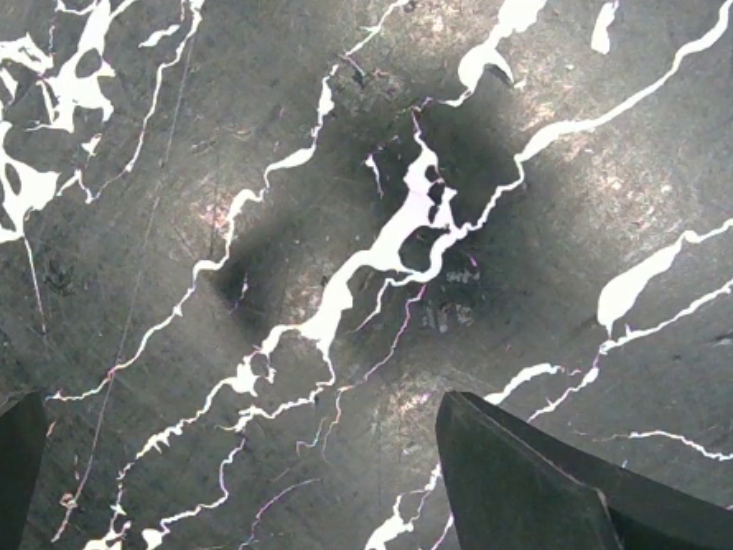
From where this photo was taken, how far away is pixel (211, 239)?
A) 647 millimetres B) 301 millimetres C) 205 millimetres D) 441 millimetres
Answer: C)
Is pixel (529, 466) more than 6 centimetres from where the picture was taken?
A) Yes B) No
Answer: A)
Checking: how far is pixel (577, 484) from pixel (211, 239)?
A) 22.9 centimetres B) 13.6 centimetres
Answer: B)
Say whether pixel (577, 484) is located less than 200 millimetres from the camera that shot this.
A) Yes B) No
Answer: A)
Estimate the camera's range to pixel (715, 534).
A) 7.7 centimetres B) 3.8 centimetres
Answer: A)
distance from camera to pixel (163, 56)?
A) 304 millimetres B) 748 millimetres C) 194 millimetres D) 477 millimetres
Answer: C)
